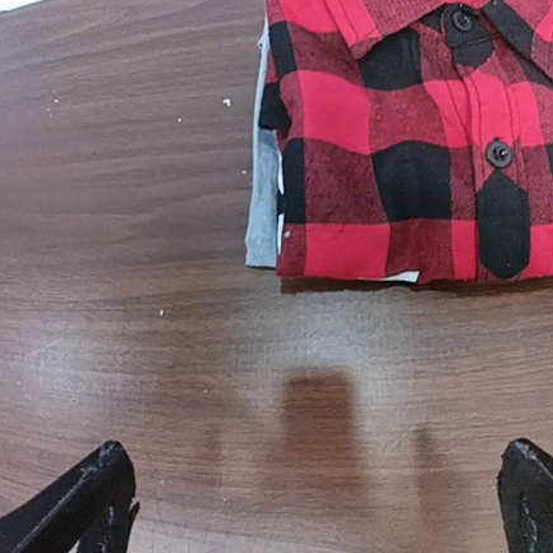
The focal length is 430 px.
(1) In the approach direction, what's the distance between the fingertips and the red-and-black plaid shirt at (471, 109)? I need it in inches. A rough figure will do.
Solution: 5 inches more.
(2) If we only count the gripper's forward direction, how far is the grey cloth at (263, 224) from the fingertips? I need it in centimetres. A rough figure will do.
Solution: Roughly 14 centimetres.
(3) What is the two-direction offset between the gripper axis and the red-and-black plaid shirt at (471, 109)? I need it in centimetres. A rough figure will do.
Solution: It's 7 centimetres right and 7 centimetres up in the gripper's frame.
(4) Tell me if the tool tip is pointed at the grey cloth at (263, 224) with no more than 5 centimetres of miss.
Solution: yes
